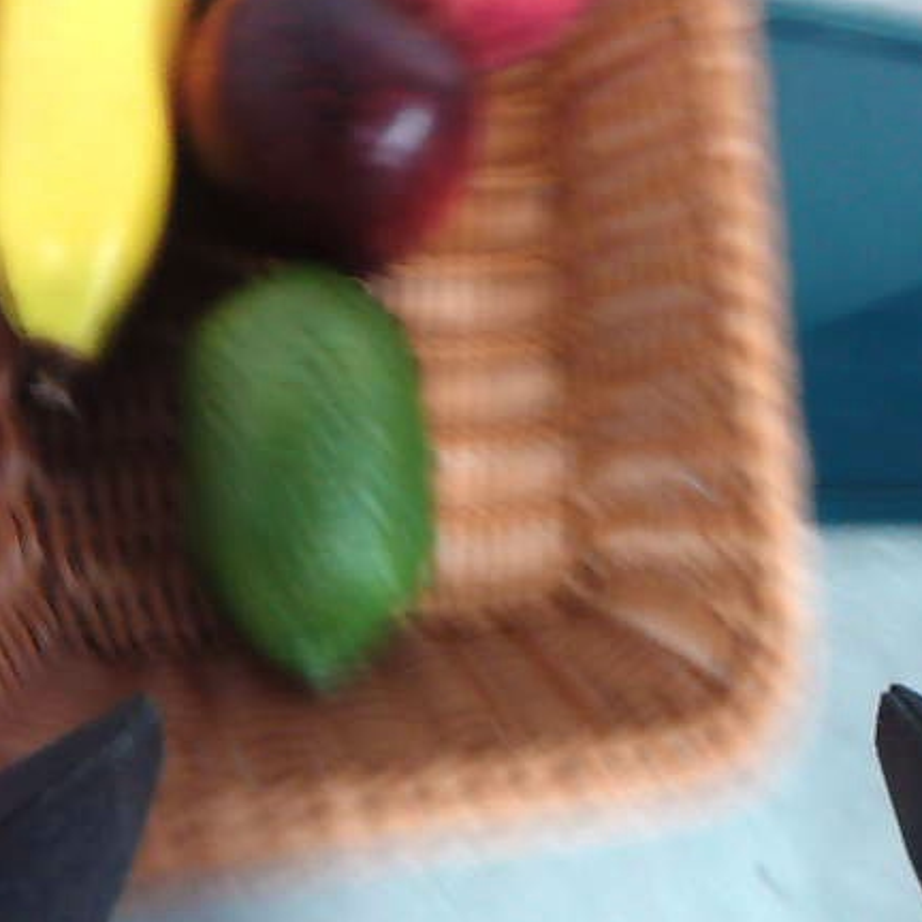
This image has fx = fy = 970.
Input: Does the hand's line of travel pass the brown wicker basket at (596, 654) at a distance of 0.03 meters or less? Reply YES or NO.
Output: NO.
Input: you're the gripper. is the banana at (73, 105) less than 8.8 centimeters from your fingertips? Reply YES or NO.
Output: NO.
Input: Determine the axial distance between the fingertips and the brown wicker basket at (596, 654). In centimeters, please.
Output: 10 centimeters.
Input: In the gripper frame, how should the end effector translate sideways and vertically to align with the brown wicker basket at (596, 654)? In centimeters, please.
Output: Right: 2 centimeters, down: 5 centimeters.
